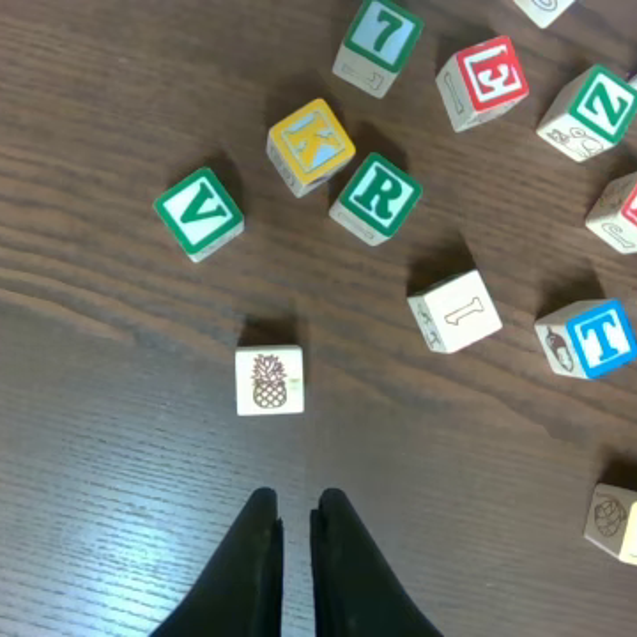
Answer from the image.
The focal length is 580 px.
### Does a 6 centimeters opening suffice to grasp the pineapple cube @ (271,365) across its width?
yep

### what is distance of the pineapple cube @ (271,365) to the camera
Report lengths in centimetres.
around 25.9 centimeters

